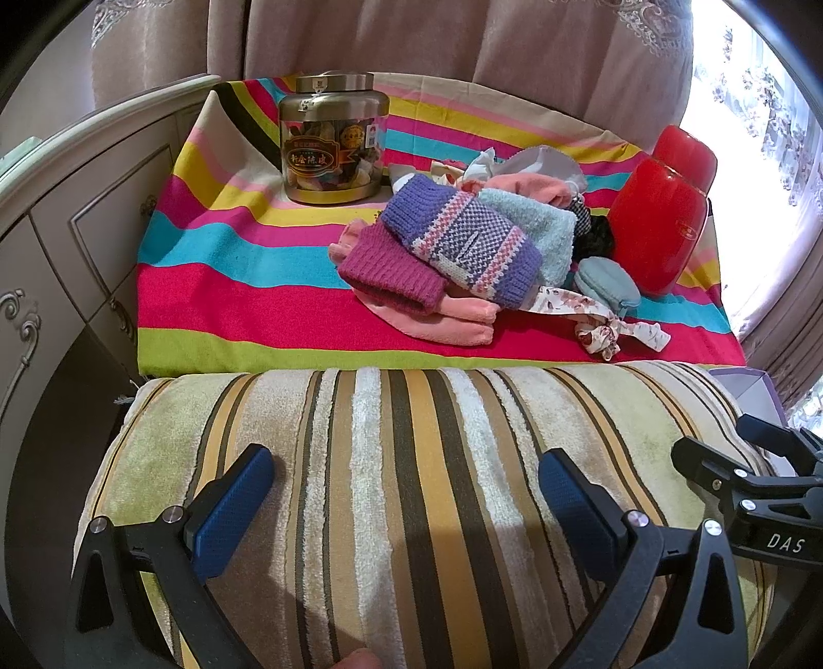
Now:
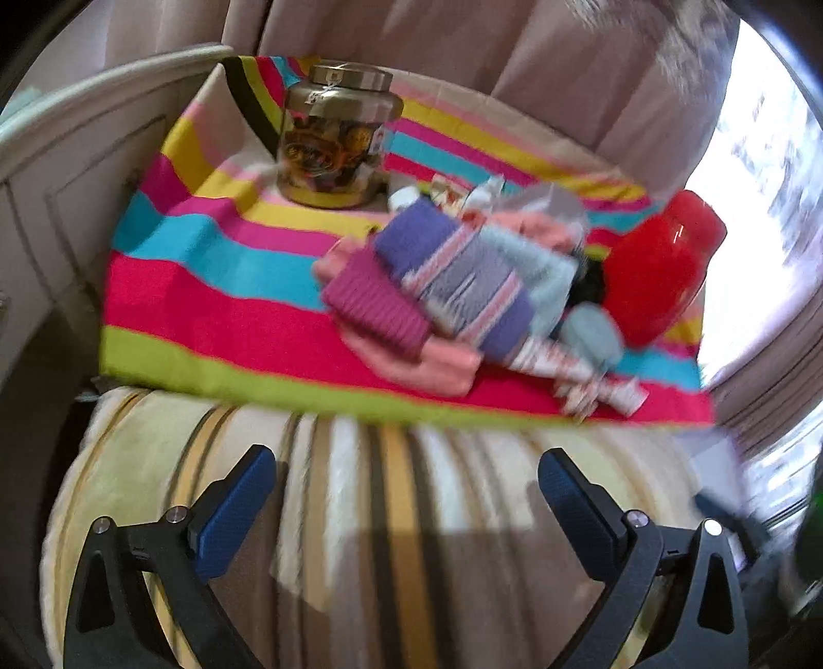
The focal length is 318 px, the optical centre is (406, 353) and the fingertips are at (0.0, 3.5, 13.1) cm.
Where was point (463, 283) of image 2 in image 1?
[468, 241]
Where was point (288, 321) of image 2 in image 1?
[310, 300]
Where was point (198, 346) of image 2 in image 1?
[228, 332]
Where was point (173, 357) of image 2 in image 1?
[205, 345]
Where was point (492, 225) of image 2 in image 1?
[489, 188]
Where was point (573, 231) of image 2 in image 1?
[568, 185]
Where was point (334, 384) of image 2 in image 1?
[360, 348]
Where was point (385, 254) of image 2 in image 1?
[392, 226]
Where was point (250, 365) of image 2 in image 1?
[278, 342]
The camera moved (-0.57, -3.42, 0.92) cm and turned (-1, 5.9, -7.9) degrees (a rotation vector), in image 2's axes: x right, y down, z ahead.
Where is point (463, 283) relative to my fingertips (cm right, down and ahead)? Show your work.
Match in image 1: (468, 241)
Lens distortion: too large to triangulate
Estimated depth ≈ 21.6 cm
Right of the camera ≈ 4.0 cm
Down from the camera ≈ -4.9 cm
From the fingertips = (right, down, depth) − fingertips = (4.0, -4.9, 21.6) − (0.0, 3.5, 13.1) = (4.0, -8.4, 8.5) cm
Between the fingers? no
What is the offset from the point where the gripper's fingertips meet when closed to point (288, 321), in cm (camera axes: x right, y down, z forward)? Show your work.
Match in image 1: (310, 300)
Lens distortion: small
Corrected for the turn = (310, 300) rotated by (1, -5.9, 7.9) degrees = (282, 277)
Parallax in y = 277 − 321 = -44 px
Pixels from centre = 277 − 353 = -76 px
Depth = (focal length × move down − pixels from centre × move ahead) ÷ parallax = (318 × (-3.42) − (-76) × 0.92) ÷ (-44) = (-1087.56 − (-69.92)) ÷ (-44) = -1017.64 ÷ (-44) = 23.1 cm
Right of the camera ≈ -9.1 cm
Down from the camera ≈ -2.5 cm
From the fingertips = (right, down, depth) − fingertips = (-9.1, -2.5, 23.1) − (0.0, 3.5, 13.1) = (-9.1, -6.0, 10.0) cm
Between the fingers? no
